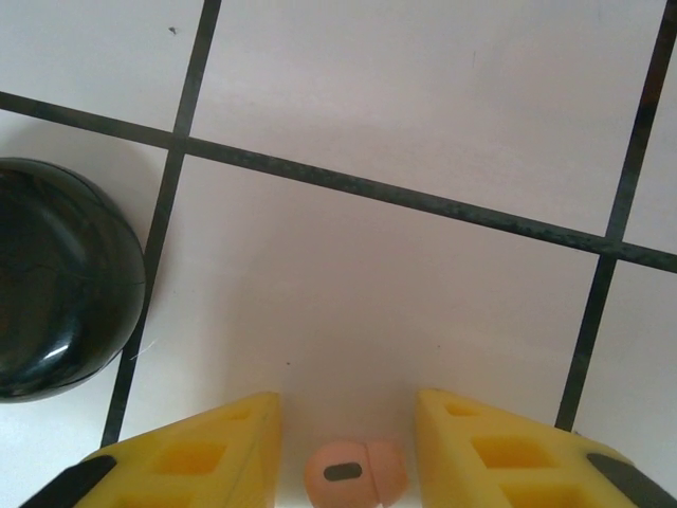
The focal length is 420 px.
If someone blew on the glossy black case near <53, 280> from the side facing the middle of the photo, which way would it drift in the image, right or left?
1: left 2: right
Answer: 1
If the wrist turned the camera toward the glossy black case near <53, 280>, would it be turning left or right?
1: right 2: left
Answer: 2
